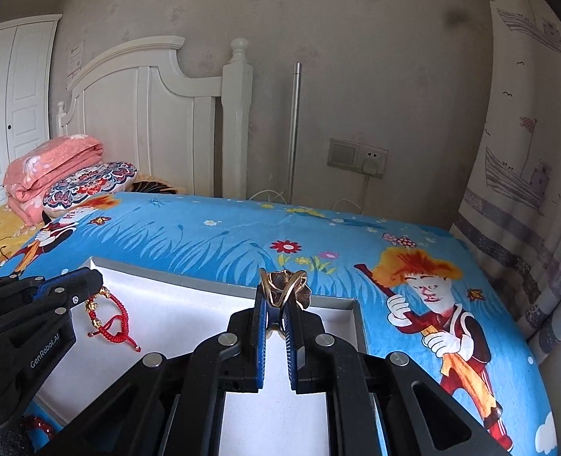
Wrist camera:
How far away does the spot at pixel (197, 287) sit from the point where this was shot?
It's 0.208 m away.

What's the camera depth reading for the spot at pixel (278, 350)?
Roughly 0.179 m from the viewpoint.

please estimate depth for the spot at pixel (454, 100)
Roughly 0.486 m.

Compare the spot at pixel (304, 242) with the spot at pixel (218, 305): which one is closer to the camera?
Looks like the spot at pixel (218, 305).

Estimate how far from the lens the spot at pixel (454, 187) is.
About 0.593 m from the camera.

The spot at pixel (396, 193) is less than 0.9 m from camera, true?
yes

